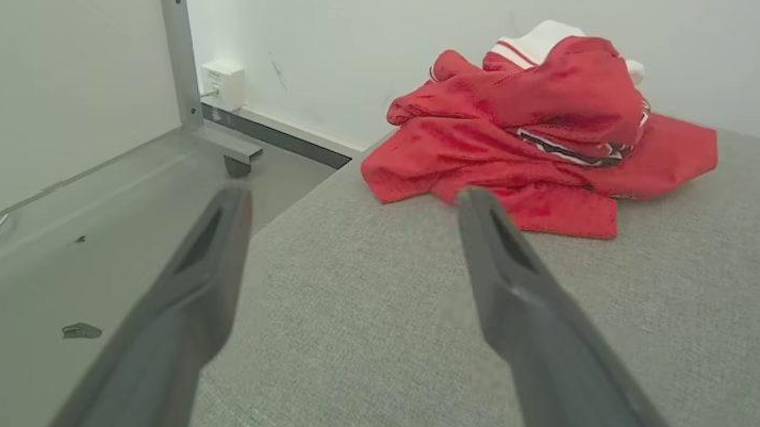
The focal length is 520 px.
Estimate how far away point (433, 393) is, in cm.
26.6
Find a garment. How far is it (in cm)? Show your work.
Pixel: (545, 134)
Edges: (389, 112), (716, 153)
Size in pixels = √((716 − 389)² + (153 − 112)²) = 330 px
True size ≈ 23.6 cm
Depth = focal length × true size ÷ size in pixels = 520 × 23.6 ÷ 330 = 37.2 cm
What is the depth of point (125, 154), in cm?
99.9
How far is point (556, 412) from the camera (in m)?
0.07
